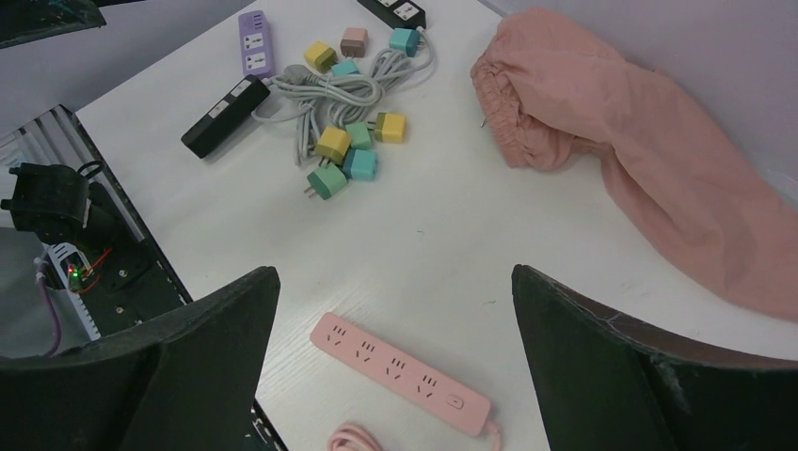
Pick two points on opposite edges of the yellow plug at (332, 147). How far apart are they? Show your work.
Physical size ≈ 4.6 cm
Edge pixels: (327, 158), (340, 130)
Size in the image = sqrt((340 - 327)^2 + (158 - 130)^2) = 31 px
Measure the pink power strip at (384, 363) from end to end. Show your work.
Physical size ≈ 22.8 cm
Edge pixels: (317, 325), (486, 421)
Size in the image = sqrt((486 - 317)^2 + (421 - 325)^2) = 194 px
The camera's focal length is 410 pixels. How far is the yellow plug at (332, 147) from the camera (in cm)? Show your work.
Distance = focal length * physical size / size in the image = 410 * 4.6 / 31 = 60.8 cm
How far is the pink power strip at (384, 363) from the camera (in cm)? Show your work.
Distance = focal length * physical size / size in the image = 410 * 22.8 / 194 = 48.2 cm
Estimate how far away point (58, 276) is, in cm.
59.8
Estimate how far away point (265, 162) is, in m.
0.65
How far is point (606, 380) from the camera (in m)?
0.08
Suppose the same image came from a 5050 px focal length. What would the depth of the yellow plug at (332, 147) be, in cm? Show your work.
Distance = focal length * physical size / size in the image = 5050 * 4.6 / 31 = 749.4 cm
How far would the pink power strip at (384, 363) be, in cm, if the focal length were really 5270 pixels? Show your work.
Distance = focal length * physical size / size in the image = 5270 * 22.8 / 194 = 619.4 cm
